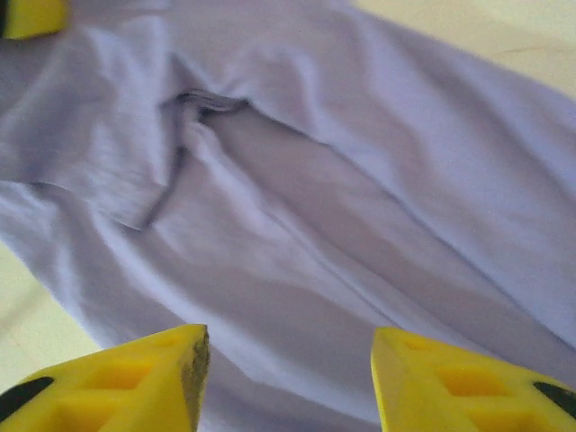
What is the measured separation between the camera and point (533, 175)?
178 mm

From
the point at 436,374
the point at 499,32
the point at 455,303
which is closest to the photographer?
the point at 436,374

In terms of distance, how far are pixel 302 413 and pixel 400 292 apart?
7.7 cm

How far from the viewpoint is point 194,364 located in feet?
0.273

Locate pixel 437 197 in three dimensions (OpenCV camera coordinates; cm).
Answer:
(7.9, -1.0, 18.3)

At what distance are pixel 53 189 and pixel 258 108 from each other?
143 mm

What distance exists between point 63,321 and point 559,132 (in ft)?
0.958

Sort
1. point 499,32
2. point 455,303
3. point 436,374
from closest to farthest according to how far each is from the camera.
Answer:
point 436,374, point 455,303, point 499,32

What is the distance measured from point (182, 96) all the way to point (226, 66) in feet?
0.105

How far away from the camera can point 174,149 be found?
20.5cm

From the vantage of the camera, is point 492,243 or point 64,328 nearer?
point 492,243

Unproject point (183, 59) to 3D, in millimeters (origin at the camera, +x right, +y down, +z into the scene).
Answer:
(-57, -87, 196)

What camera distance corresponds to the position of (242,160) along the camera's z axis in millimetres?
206

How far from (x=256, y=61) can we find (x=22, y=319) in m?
0.205

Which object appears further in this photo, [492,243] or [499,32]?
[499,32]

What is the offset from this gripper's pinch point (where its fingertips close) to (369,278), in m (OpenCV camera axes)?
(0.041, -0.002, 0.087)

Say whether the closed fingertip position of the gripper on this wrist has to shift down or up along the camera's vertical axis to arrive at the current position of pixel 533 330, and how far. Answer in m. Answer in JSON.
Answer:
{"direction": "down", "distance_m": 0.020}

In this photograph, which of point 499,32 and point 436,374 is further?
point 499,32

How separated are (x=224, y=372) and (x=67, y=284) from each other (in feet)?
0.359

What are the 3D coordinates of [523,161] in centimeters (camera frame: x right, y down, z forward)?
(12.2, -2.8, 18.0)

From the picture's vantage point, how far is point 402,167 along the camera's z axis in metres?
0.189

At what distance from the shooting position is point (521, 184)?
17.8cm

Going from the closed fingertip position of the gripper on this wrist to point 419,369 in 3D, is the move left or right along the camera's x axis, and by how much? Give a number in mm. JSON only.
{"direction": "right", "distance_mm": 24}

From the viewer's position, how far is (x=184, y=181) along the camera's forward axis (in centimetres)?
20.9

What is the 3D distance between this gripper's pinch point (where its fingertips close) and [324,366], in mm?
94

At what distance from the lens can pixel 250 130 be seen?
0.209 metres

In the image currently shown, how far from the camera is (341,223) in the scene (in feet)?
0.622
